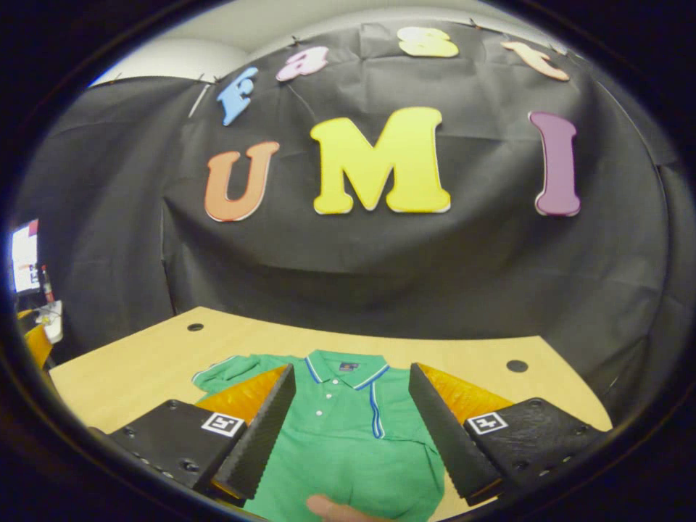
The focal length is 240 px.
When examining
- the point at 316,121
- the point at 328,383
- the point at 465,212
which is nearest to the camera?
the point at 328,383

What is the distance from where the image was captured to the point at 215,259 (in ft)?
2.39

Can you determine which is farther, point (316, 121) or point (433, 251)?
point (316, 121)

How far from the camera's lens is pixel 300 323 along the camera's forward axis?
0.68 m

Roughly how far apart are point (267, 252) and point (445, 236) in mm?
482

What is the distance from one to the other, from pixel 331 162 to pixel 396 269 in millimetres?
352

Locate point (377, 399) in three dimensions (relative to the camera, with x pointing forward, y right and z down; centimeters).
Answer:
(32.8, 4.9, 26.6)

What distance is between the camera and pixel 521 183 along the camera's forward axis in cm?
37.8

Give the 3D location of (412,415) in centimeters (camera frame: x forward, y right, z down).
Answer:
(27.9, 10.2, 27.7)

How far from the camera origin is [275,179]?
2.057ft

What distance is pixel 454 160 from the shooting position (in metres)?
0.44

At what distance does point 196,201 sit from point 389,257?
718 mm

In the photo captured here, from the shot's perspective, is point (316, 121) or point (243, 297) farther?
point (243, 297)

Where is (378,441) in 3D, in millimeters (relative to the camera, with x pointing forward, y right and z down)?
(233, 43, 294)

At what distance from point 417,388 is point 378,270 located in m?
0.44

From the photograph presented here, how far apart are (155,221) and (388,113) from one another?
3.083 feet

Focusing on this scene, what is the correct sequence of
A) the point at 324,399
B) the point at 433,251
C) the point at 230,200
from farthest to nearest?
1. the point at 230,200
2. the point at 433,251
3. the point at 324,399

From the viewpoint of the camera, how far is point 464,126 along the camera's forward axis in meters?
0.41

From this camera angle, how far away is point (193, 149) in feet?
2.34

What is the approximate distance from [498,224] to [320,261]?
1.470 feet

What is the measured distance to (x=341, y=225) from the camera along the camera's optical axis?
57.1 centimetres

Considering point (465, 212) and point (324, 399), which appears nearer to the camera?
point (324, 399)

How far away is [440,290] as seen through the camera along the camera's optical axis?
20.60 inches
